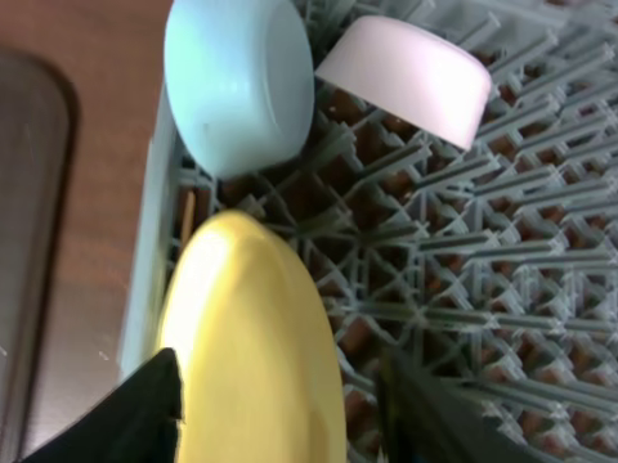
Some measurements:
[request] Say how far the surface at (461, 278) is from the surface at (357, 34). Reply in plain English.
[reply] Estimated: 218 mm.
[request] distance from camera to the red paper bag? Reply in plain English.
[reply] I'd need a view that shows the red paper bag, and this one doesn't.
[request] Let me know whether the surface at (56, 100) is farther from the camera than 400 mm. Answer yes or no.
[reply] No.
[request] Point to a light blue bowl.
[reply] (238, 77)
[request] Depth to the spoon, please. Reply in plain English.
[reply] I can't tell, because I don't see any spoon.
